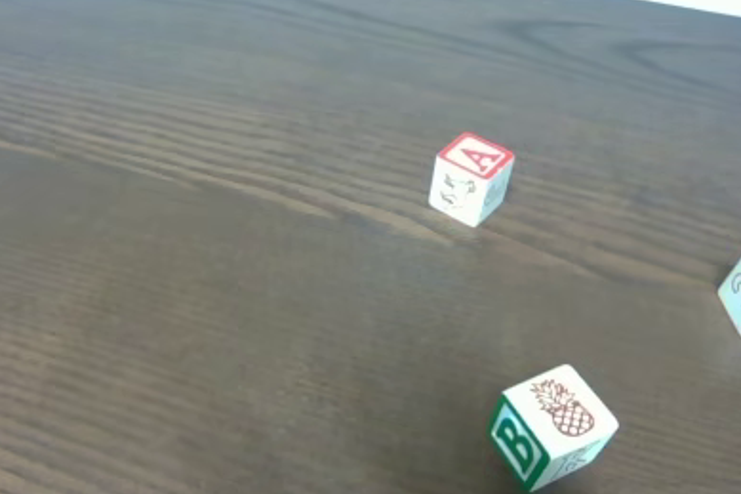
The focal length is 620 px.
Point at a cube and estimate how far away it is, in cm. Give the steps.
Location: (553, 420)
Edge pixels: (504, 454), (595, 395)
Apparent size = √((595 − 504)² + (454 − 395)²) = 108 px
Actual size ≈ 3.9 cm
Depth = focal length × actual size / apparent size = 620 × 3.9 / 108 = 22.4 cm
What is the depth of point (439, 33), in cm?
44.8
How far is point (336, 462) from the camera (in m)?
0.230
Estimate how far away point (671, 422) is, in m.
0.251
